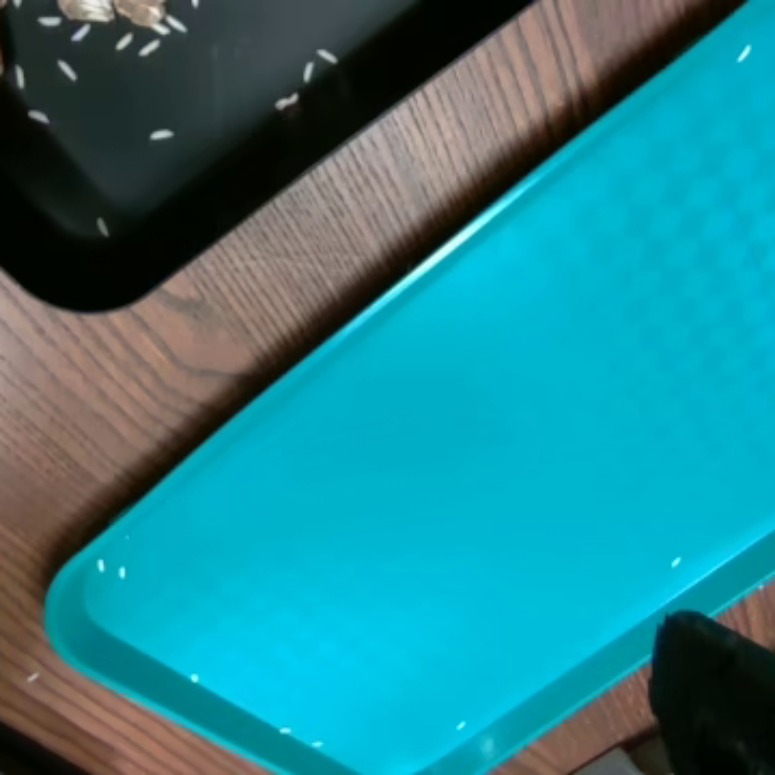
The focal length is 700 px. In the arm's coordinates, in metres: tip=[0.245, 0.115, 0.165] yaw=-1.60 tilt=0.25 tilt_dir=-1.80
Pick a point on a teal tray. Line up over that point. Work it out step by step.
Teal tray: at (657, 377)
Going straight down, the gripper lands at: (201, 247)
Gap right in the picture ≈ 0.202 m
Gap up in the picture ≈ -0.072 m
Picture right, in the arm's axes = (cos(yaw), sin(yaw)) = (cos(-1.60), sin(-1.60)) = (-0.029, -1.000)
Picture up, in the arm's axes = (-sin(yaw), cos(yaw)) = (1.000, -0.029)
Move = gap right · picture right + gap up · picture up = 0.202 · (-0.029, -1.000) + (-0.072) · (1.000, -0.029) = (-0.078, -0.200) m
Target = tip + move = (0.245, 0.115) + (-0.078, -0.200) = (0.167, -0.085) m
Length of the move = √((-0.078)² + (-0.200)²) = 0.215 m
Lined up before moving (within 0.02 m)? 0.215 ≥ 0.02, so no
